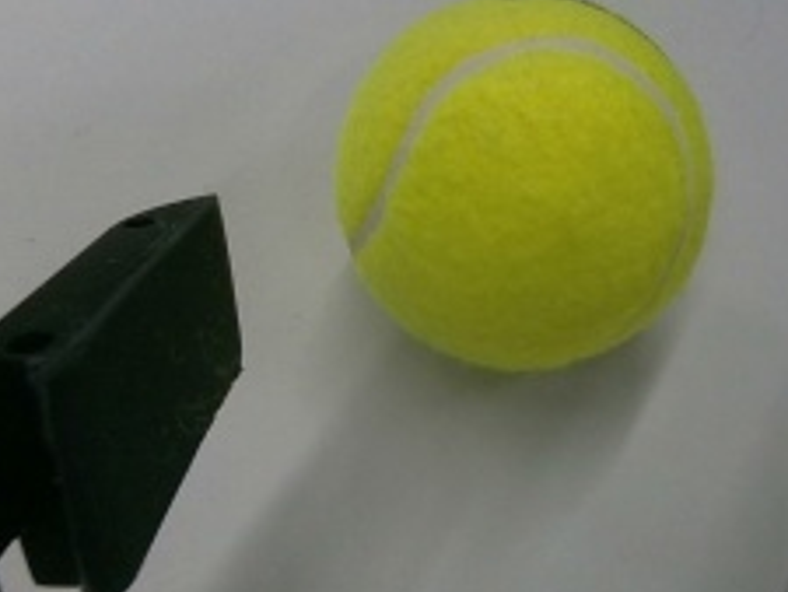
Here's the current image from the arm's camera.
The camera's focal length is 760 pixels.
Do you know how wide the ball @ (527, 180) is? 62 mm wide.
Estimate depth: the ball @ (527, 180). The ball @ (527, 180) sits about 109 mm away.
